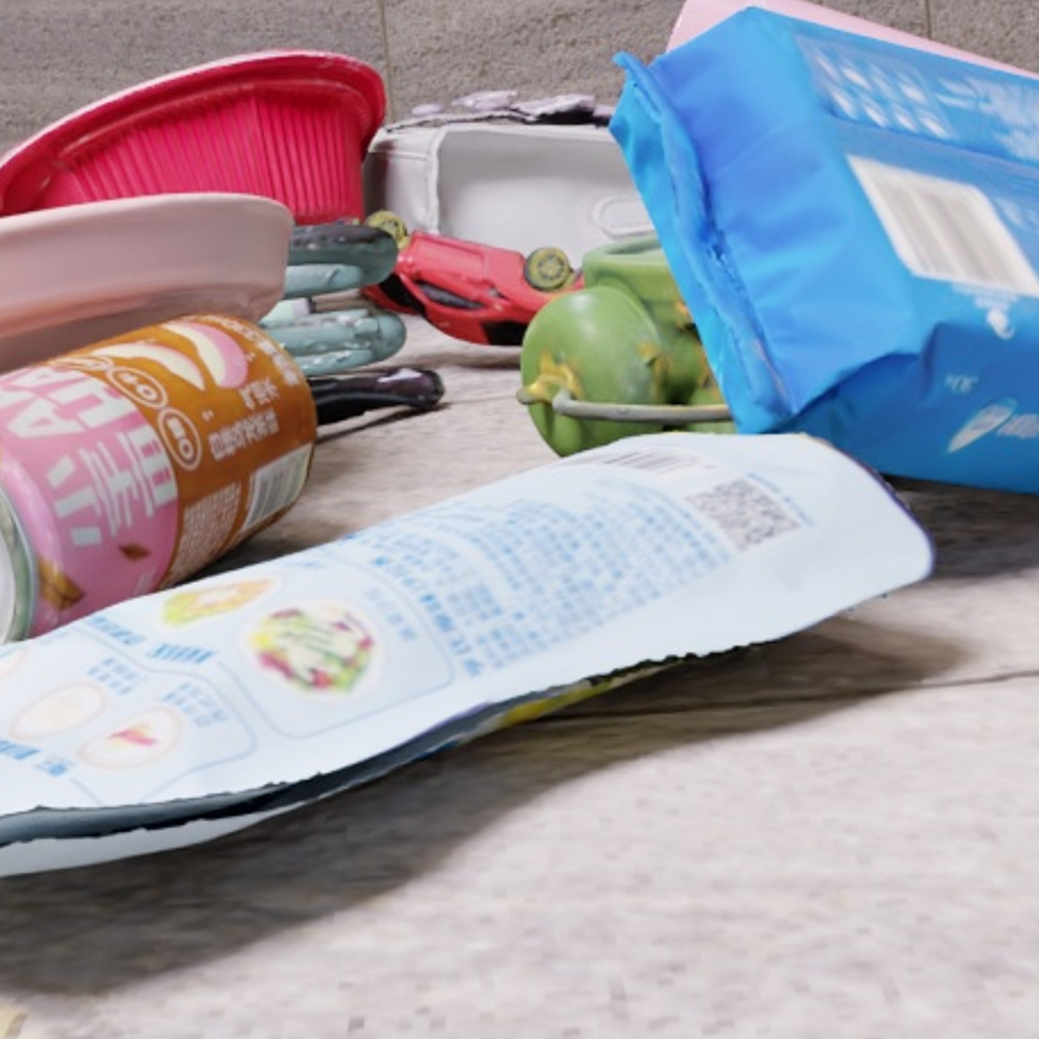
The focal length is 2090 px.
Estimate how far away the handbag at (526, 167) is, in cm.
96.2
